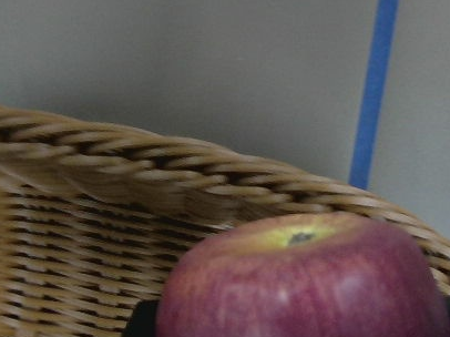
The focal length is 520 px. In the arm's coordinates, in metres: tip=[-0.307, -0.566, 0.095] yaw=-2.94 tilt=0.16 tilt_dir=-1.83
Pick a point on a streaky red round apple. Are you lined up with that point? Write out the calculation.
Streaky red round apple: pixel (304, 307)
Going straight down, the gripper lands at: (297, 316)
Error right in the picture ≈ -0.002 m
Error up in the picture ≈ 0.013 m
Picture right, in the arm's axes = (cos(yaw), sin(yaw)) = (cos(-2.94), sin(-2.94)) = (-0.980, -0.200)
Picture up, in the arm's axes = (-sin(yaw), cos(yaw)) = (0.200, -0.980)
Move = error right * picture right + error up * picture up = -0.002 * (-0.980, -0.200) + 0.013 * (0.200, -0.980) = (0.005, -0.012) m
Target = tip + move = (-0.307, -0.566) + (0.005, -0.012) = (-0.302, -0.578) m
Length of the move = sqrt(0.005^2 + (-0.012)^2) = 0.013 m
Lined up (within 0.02 m)? 0.013 < 0.02, so yes
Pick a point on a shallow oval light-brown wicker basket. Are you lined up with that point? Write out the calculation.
Shallow oval light-brown wicker basket: pixel (24, 198)
Going straight down, the gripper lands at: (297, 316)
Error right in the picture ≈ -0.106 m
Error up in the picture ≈ 0.034 m
Picture right, in the arm's axes = (cos(yaw), sin(yaw)) = (cos(-2.94), sin(-2.94)) = (-0.980, -0.200)
Picture up, in the arm's axes = (-sin(yaw), cos(yaw)) = (0.200, -0.980)
Move = error right * picture right + error up * picture up = -0.106 * (-0.980, -0.200) + 0.034 * (0.200, -0.980) = (0.111, -0.012) m
Target = tip + move = (-0.307, -0.566) + (0.111, -0.012) = (-0.196, -0.578) m
Length of the move = sqrt(0.111^2 + (-0.012)^2) = 0.112 m
Lined up (within 0.02 m)? 0.112 >= 0.02, so no
